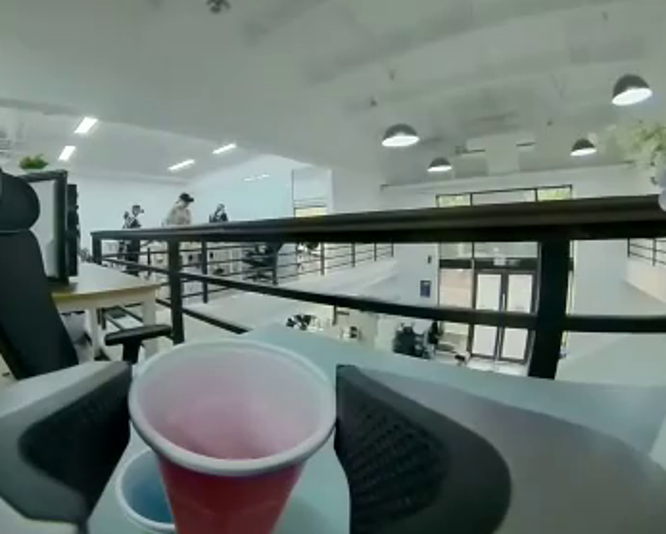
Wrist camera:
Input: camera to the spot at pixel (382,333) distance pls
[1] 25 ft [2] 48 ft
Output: 1
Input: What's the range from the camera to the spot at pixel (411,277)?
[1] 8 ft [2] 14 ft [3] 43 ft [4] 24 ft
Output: 4
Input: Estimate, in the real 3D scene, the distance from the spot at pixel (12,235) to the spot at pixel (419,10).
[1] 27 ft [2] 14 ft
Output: 2
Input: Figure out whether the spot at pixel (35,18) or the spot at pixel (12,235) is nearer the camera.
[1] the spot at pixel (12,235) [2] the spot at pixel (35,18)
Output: 1
